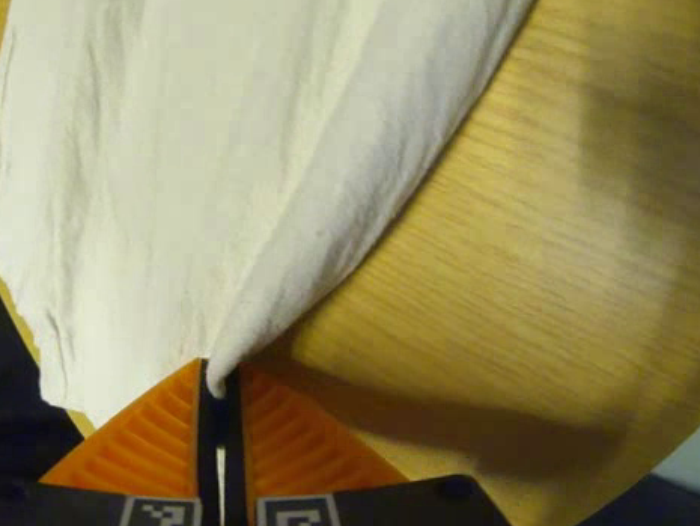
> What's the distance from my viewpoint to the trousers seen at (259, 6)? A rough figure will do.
122 millimetres
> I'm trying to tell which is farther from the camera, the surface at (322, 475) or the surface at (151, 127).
the surface at (151, 127)
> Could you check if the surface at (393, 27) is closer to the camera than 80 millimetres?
no
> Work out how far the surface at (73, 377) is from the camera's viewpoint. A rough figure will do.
235 millimetres
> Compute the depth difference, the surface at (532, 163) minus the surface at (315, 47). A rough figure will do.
-21 millimetres
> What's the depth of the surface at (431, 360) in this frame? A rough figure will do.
119 millimetres
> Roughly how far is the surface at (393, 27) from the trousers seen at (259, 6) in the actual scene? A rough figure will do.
51 millimetres
